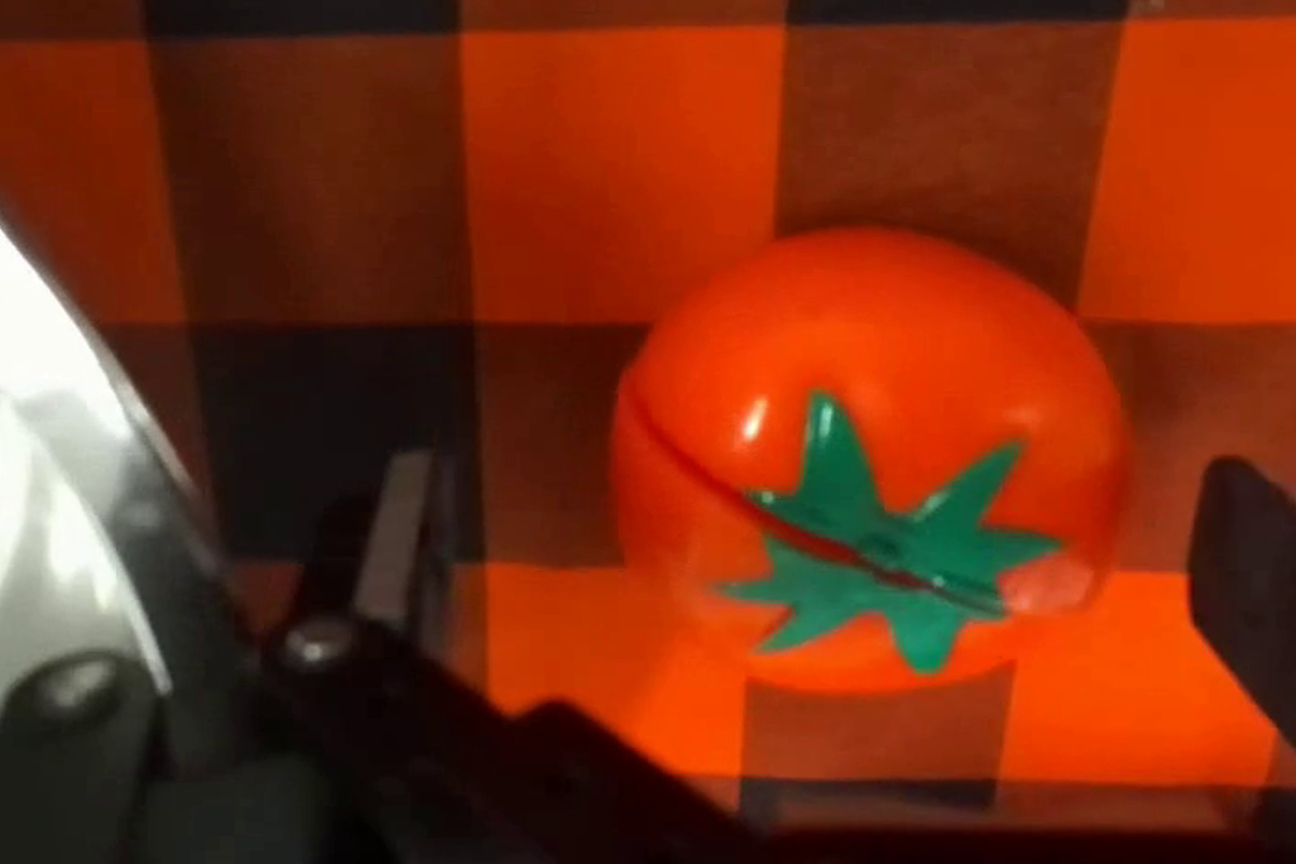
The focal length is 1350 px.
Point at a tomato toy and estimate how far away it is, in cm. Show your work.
Pixel: (866, 434)
Opposite edges: (612, 459), (1127, 459)
Span in pixels = 1127 - 612 = 515 px
True span: about 6.1 cm
Depth = focal length * true span / span in pixels = 1350 * 6.1 / 515 = 16.0 cm
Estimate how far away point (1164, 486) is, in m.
0.193
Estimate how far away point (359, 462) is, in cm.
20.1
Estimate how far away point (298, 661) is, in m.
0.112
